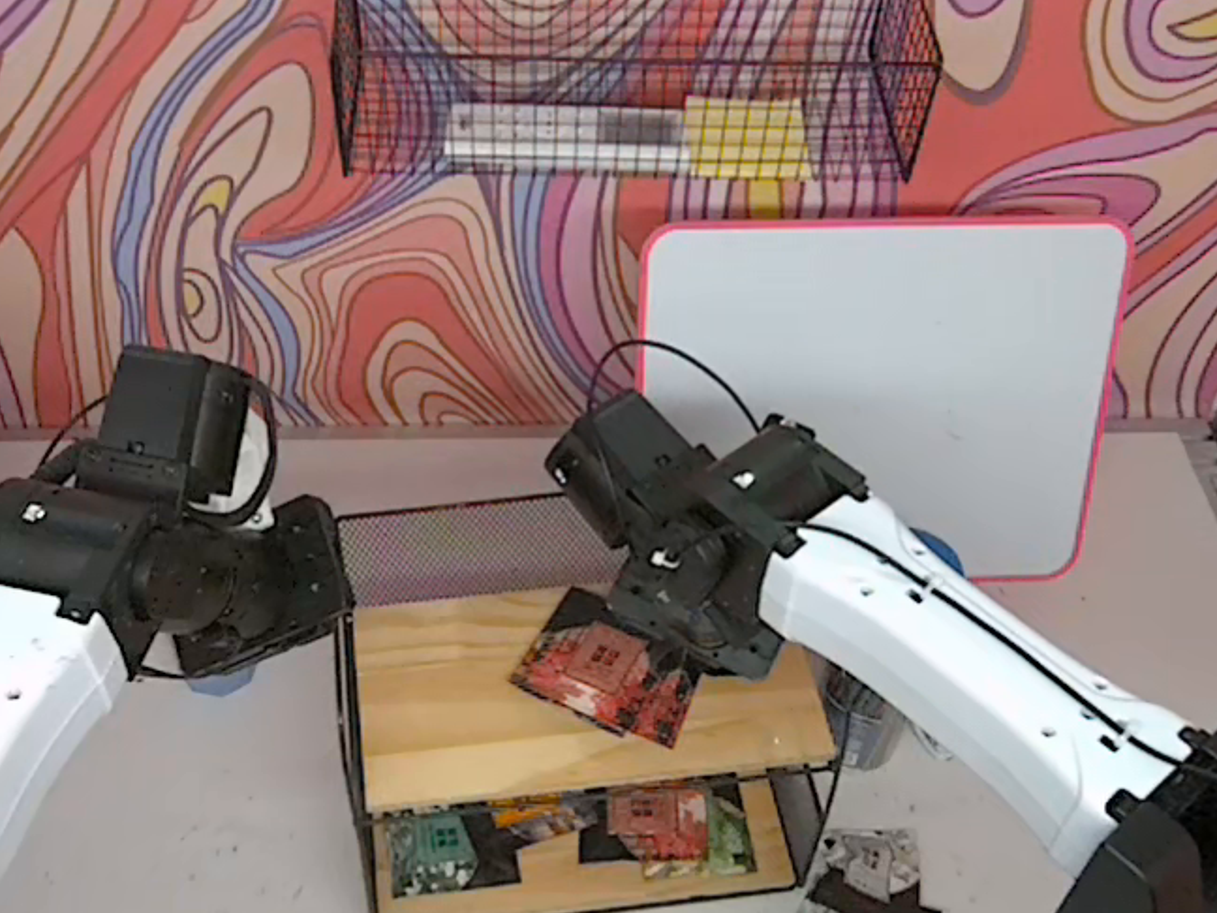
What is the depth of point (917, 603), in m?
0.578
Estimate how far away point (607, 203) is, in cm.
109.8
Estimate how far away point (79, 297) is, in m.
1.153
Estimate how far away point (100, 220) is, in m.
1.099
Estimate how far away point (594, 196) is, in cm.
109.4
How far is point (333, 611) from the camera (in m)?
0.693
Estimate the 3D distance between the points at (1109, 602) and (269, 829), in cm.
68.7
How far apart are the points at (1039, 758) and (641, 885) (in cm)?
44.5
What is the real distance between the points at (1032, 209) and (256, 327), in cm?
64.6
